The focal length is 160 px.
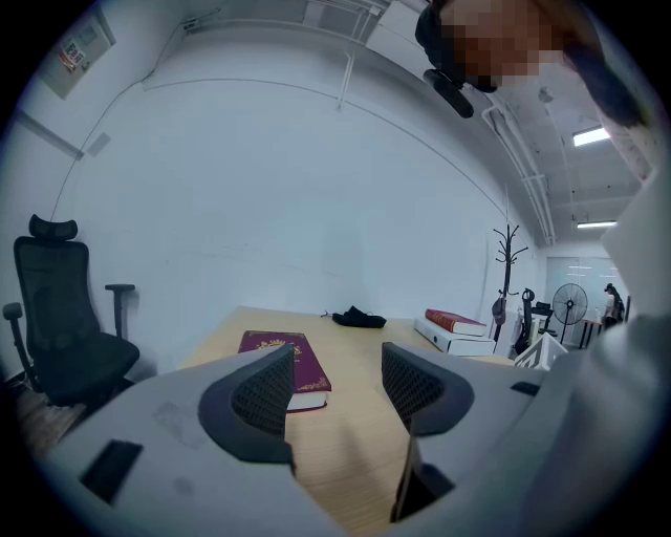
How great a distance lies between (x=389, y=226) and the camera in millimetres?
874

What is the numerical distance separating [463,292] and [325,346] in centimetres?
132.9

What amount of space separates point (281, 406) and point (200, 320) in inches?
31.89

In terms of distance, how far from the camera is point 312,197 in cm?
73.2

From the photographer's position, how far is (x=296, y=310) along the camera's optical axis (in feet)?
2.384

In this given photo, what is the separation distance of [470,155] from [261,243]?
7.273 feet

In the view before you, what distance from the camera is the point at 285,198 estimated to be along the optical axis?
69.2 centimetres

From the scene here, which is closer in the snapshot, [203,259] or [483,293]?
[203,259]

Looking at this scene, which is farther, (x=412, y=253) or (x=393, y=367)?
(x=412, y=253)

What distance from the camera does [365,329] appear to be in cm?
64.6

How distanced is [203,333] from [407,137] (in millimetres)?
1744

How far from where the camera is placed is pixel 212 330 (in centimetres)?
59.6

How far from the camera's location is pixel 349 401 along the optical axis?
0.235 meters

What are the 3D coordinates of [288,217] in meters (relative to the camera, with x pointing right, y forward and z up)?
(-0.232, 0.702, 0.236)

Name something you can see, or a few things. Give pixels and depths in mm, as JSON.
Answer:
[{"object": "closed maroon book", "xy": [309, 371], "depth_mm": 248}]

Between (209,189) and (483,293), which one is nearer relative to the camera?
(209,189)

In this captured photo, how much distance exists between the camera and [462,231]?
112.6 cm

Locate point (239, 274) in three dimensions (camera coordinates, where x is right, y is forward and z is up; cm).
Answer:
(-44.2, 63.9, -2.8)
